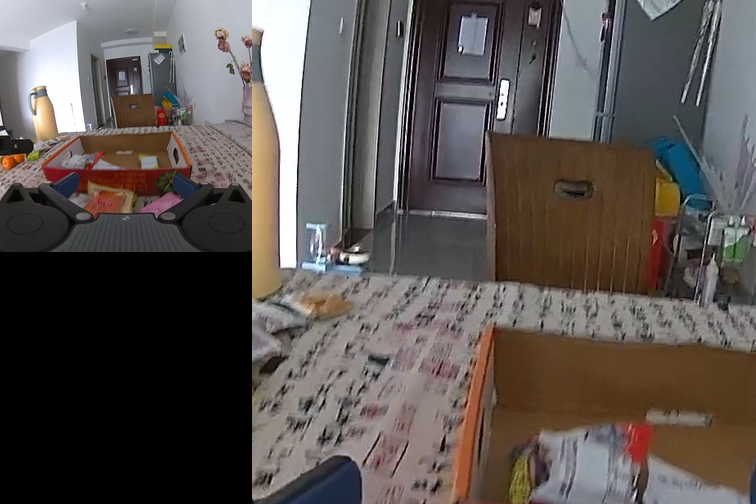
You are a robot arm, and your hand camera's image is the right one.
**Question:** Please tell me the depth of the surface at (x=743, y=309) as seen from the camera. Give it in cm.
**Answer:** Looks like 78.3 centimeters.

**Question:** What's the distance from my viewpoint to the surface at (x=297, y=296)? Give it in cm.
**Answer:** Approximately 67.1 centimeters.

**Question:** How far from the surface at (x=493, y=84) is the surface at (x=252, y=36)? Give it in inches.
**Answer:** 169.0 inches or so.

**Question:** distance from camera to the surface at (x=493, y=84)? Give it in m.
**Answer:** It's 4.773 meters away.

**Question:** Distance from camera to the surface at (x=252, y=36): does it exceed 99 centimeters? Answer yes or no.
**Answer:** no

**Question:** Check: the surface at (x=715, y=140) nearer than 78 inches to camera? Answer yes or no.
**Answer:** no

